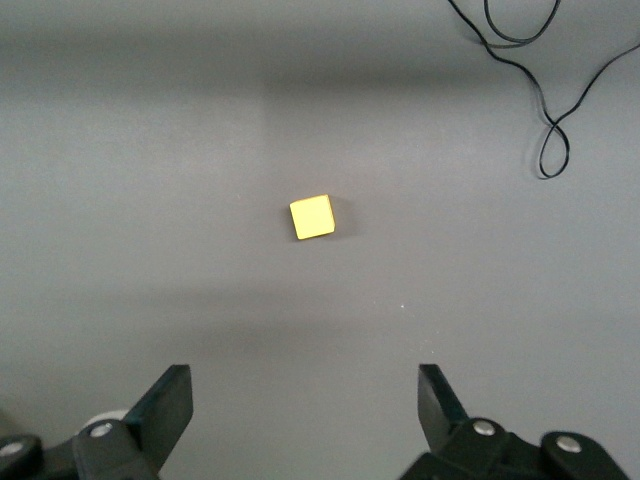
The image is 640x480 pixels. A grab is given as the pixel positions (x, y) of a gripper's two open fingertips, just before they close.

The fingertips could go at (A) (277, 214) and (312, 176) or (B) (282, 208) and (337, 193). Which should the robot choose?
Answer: B

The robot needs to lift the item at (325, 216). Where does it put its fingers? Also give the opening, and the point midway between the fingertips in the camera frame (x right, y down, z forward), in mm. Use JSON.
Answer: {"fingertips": [[289, 220], [338, 210]], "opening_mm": 71, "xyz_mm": [-12, -36, 547]}

